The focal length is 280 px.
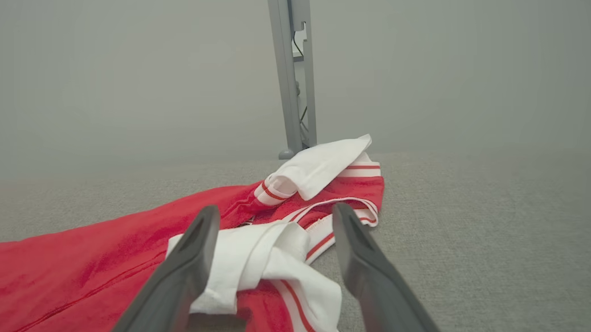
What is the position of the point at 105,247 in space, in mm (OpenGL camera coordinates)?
(-153, -66, -213)

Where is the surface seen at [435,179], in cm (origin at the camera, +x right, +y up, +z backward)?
(14.8, -1.4, -31.2)

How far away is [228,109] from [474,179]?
465 mm

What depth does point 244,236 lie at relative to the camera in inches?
6.22

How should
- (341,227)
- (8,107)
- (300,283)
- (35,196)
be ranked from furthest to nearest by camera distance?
(8,107) → (35,196) → (300,283) → (341,227)

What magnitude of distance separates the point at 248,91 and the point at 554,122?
630 millimetres

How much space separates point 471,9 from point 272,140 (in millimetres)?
439

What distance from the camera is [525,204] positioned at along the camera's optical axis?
0.873 feet

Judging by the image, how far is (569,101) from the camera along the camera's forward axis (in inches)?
22.50

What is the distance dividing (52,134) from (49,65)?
17.2 cm

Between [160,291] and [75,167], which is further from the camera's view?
[75,167]

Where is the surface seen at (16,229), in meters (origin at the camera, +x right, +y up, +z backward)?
(-0.321, -0.073, -0.289)

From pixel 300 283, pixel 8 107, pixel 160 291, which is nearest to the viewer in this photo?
pixel 160 291

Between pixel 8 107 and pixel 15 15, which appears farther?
pixel 8 107

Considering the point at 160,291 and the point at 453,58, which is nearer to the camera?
the point at 160,291

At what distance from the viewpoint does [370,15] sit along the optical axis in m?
0.510

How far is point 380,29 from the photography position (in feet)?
1.709

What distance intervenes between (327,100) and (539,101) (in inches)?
16.17

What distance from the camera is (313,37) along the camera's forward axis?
532 millimetres

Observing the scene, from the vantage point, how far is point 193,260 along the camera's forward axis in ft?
0.255

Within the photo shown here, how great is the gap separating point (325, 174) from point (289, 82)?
370 mm

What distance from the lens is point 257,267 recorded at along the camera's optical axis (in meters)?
0.145

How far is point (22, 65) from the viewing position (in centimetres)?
53.4
